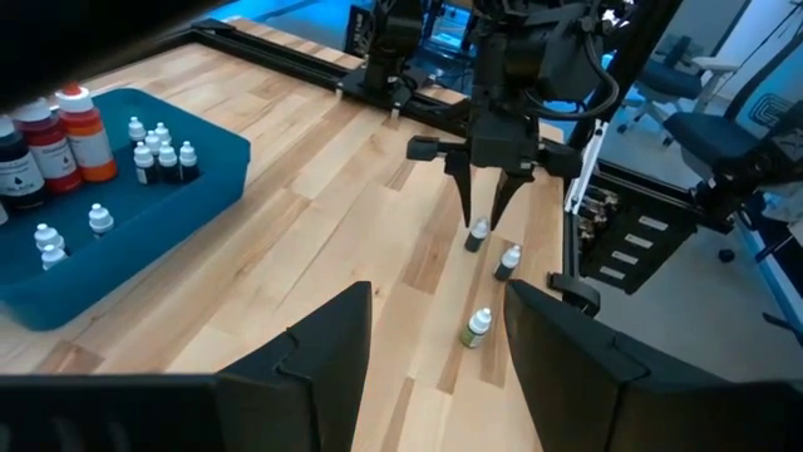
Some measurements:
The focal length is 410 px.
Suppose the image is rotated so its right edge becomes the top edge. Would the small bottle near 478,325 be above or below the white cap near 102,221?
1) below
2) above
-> 2
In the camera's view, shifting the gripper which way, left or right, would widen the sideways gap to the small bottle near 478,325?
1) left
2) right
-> 1
